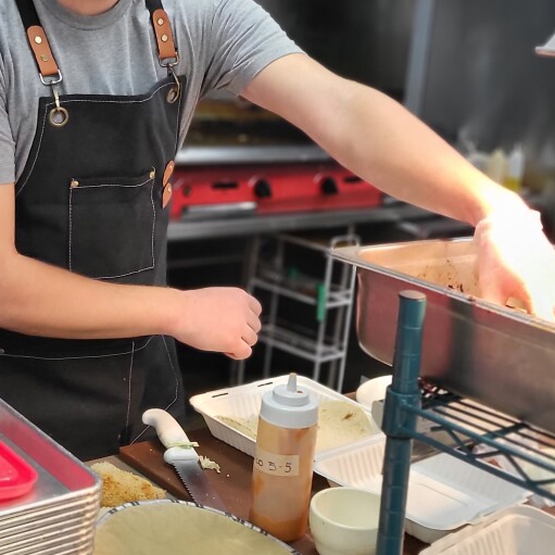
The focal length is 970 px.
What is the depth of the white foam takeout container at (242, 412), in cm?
156.0
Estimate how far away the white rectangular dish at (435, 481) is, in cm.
143.4
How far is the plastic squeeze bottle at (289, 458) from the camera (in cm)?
123.4
